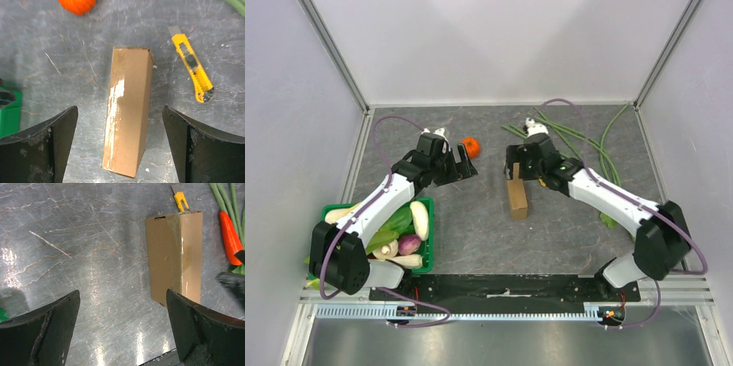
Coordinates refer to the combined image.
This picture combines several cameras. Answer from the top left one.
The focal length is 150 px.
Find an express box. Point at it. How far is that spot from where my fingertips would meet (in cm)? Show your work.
Where the fingertips would meet: at (119, 109), depth ≈ 14.9 cm
Express box: at (130, 84), depth ≈ 20.1 cm
Forward = object depth - fingertip depth = 20.1 - 14.9 = 5.2 cm
Right of the fingertips ≈ 1.3 cm
Down from the fingertips ≈ -2.9 cm
Straight-line distance = √(forward² + right² + down²) = √(5.2² + 1.3² + (-2.9)²) = 6.1 cm
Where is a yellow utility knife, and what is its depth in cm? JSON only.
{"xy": [191, 68], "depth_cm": 25.6}
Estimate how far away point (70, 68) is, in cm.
33.3
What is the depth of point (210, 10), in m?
0.254
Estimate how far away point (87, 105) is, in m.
0.325
